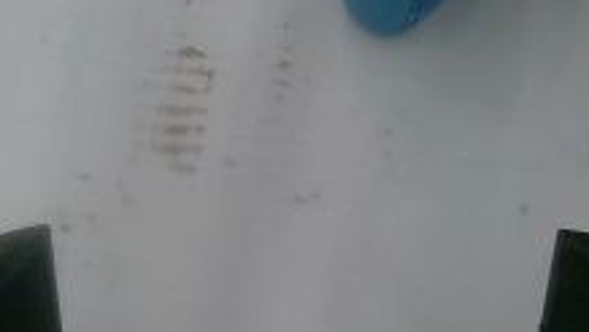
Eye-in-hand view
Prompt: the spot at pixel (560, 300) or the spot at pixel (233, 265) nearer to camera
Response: The nearer one is the spot at pixel (560, 300).

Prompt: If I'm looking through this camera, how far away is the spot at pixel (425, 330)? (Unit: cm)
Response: It's roughly 32.6 centimeters from the lens.

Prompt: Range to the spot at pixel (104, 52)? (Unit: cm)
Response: 34.1 centimeters.

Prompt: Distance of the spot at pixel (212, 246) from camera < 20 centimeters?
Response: no

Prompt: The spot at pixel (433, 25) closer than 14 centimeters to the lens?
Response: no

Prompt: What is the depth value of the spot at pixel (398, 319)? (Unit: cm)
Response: That's 32.7 centimeters.

